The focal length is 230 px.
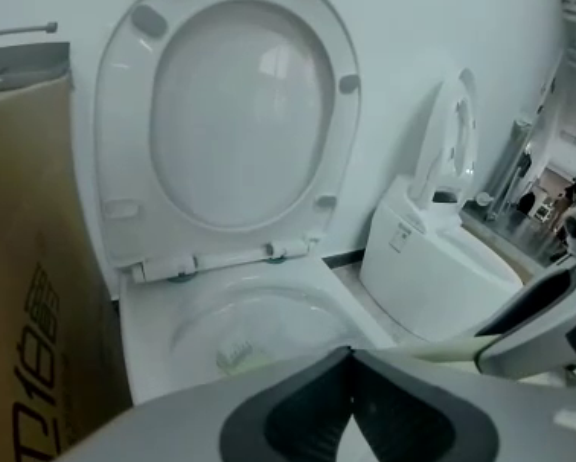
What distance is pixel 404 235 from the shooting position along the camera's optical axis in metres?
0.762

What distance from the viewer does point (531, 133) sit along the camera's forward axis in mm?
1173

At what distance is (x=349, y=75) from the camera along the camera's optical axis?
30.2cm

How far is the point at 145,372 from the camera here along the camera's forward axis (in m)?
0.233

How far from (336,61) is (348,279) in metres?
0.934

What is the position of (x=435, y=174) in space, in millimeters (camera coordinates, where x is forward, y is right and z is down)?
(661, 488, -199)

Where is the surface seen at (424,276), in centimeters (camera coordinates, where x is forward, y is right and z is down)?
(72.5, 48.8, 16.9)

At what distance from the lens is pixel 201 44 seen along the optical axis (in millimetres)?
224

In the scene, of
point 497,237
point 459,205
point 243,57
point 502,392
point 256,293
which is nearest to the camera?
point 502,392

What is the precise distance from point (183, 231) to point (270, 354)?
12.34 inches

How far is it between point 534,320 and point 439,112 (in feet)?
2.657

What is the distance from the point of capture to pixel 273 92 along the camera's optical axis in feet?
0.955

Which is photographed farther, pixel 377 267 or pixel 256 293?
pixel 377 267

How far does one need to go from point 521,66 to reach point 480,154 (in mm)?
726

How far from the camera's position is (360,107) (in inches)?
13.42

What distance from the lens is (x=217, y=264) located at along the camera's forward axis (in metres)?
0.381

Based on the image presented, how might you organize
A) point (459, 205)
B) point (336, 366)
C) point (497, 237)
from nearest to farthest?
1. point (336, 366)
2. point (459, 205)
3. point (497, 237)

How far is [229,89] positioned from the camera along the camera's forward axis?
26.7cm

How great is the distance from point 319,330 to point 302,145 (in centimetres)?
34.1

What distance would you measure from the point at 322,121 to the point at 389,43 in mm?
488

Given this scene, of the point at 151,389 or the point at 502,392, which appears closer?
the point at 502,392

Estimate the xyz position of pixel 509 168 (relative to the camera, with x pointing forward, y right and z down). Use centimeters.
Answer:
(140.4, 191.5, -58.9)

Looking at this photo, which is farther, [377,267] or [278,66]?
[377,267]
